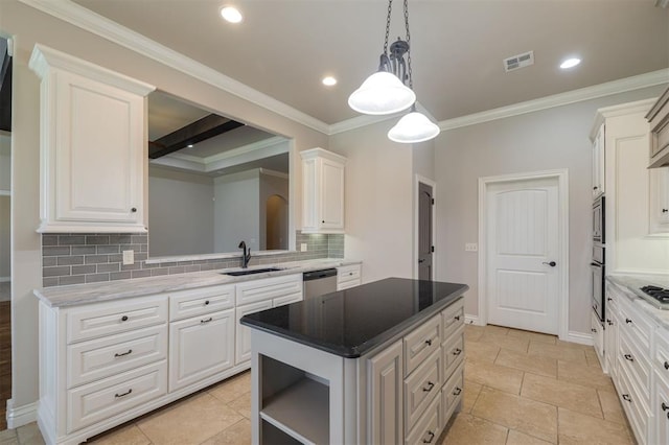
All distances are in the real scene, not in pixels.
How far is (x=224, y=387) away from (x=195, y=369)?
35cm

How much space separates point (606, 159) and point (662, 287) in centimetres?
124

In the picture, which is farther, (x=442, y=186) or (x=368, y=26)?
(x=442, y=186)

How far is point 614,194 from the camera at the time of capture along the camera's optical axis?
8.77 ft

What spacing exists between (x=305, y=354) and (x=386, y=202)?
10.4 ft

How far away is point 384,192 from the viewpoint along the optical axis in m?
4.18

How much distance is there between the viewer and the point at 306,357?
1215 millimetres

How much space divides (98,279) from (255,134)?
3585 millimetres

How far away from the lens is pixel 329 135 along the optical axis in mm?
4773

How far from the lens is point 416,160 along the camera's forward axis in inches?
158

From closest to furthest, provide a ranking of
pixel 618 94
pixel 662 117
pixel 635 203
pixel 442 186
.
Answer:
pixel 662 117
pixel 635 203
pixel 618 94
pixel 442 186

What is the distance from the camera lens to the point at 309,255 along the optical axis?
4418 millimetres

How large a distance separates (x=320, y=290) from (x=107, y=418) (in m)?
2.17

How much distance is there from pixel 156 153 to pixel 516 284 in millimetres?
6704

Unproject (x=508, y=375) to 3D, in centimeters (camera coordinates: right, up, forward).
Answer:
(164, -144, 275)

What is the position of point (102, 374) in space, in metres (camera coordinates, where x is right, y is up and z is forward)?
(-1.51, -0.99, 1.91)

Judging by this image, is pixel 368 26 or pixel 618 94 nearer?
pixel 368 26

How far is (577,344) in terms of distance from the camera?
11.5 ft

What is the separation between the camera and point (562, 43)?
261 cm

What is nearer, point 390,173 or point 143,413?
point 143,413

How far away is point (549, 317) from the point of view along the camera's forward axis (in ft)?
12.4

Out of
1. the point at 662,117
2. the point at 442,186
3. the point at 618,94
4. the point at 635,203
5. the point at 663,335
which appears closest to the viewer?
the point at 663,335

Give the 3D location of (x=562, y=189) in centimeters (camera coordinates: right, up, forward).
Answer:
(282, 41, 361)
